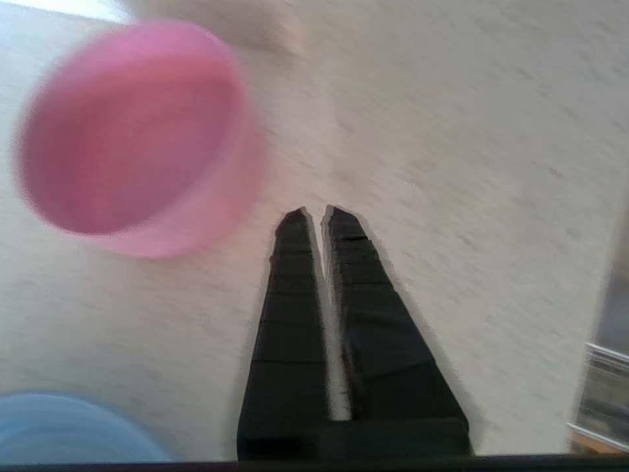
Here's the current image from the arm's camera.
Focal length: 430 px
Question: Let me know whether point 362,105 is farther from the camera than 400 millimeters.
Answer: no

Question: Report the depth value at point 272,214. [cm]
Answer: around 20.4 centimeters

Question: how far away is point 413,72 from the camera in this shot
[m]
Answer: around 0.208 meters

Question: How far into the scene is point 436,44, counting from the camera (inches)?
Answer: around 8.3 inches

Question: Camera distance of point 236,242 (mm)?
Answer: around 203 millimeters

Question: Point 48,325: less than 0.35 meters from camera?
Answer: yes

